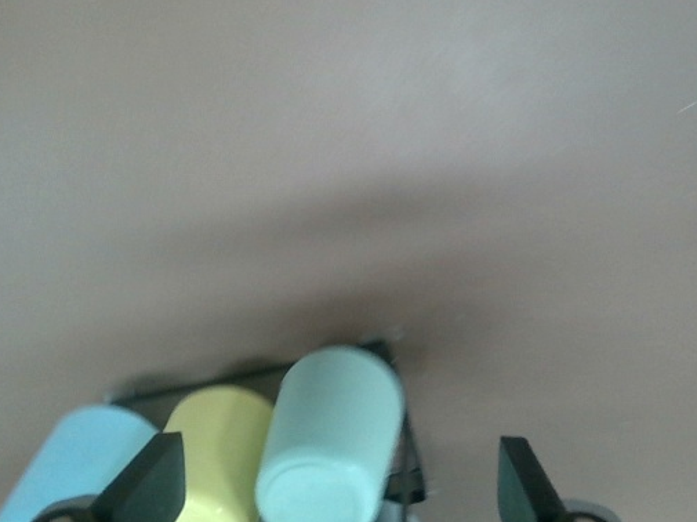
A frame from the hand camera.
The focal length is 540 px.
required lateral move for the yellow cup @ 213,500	Left
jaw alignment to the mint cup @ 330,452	Left by 13mm and down by 45mm
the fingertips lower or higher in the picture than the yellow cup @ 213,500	Higher
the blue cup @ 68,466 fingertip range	219mm
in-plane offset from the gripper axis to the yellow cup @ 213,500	Left by 72mm and down by 74mm
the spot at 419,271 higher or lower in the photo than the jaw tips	Higher
